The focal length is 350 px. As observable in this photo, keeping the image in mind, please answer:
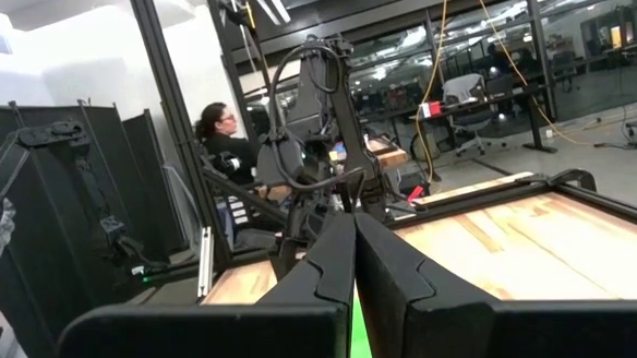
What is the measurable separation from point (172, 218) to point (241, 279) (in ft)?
10.626

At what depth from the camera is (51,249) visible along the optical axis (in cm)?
235.8

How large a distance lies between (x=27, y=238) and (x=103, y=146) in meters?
0.977

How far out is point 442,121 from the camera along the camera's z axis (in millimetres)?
3724

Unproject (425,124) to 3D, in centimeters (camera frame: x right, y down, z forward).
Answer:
(113.7, -57.1, 372.5)

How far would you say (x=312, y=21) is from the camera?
3.586 m

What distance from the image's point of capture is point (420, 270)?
0.229 feet

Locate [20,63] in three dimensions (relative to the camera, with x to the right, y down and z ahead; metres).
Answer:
(-2.794, -1.079, 3.339)

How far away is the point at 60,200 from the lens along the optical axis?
250.9 cm

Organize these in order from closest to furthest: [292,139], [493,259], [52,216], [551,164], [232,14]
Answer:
[292,139] → [493,259] → [232,14] → [52,216] → [551,164]

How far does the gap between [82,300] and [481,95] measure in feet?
12.479

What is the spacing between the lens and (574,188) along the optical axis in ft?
2.196

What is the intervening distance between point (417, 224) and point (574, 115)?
3830 mm

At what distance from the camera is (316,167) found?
490 millimetres

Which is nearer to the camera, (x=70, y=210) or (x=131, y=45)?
(x=70, y=210)

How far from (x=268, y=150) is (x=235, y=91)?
291.0cm

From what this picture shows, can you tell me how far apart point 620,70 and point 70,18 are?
5.484 meters

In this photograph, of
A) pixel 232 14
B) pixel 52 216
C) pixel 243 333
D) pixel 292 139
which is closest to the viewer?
pixel 243 333

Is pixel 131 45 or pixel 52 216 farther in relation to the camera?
pixel 131 45

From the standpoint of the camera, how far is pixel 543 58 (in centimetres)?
353.9

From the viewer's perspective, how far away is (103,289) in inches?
103.25

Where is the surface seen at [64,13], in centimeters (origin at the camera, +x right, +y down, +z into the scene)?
(-240.3, -156.7, 336.3)
